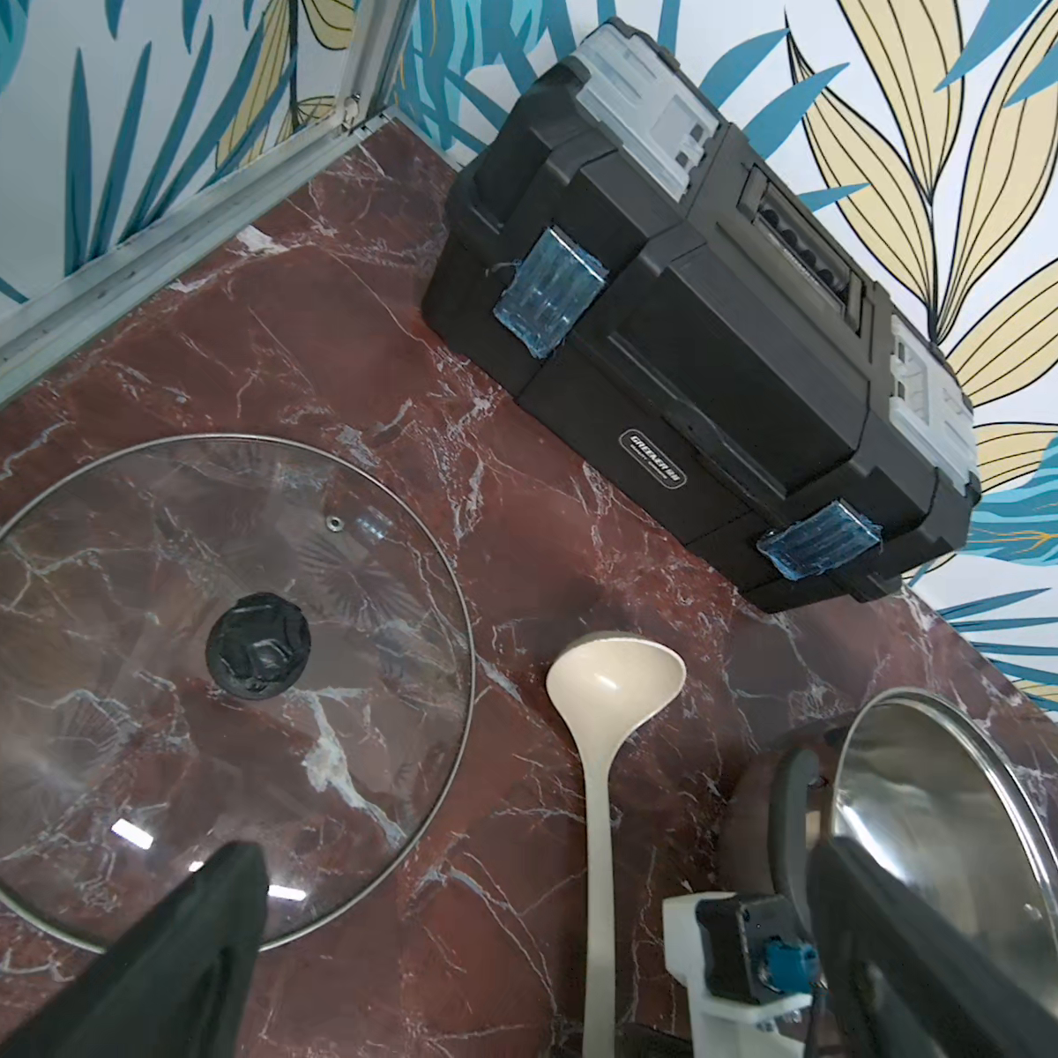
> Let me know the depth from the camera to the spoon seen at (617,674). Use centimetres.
About 37.4 centimetres.
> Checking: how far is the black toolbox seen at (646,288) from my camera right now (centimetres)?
About 35.1 centimetres.
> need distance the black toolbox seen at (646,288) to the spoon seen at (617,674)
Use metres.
About 0.221 metres.
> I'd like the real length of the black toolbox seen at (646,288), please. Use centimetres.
About 38.4 centimetres.
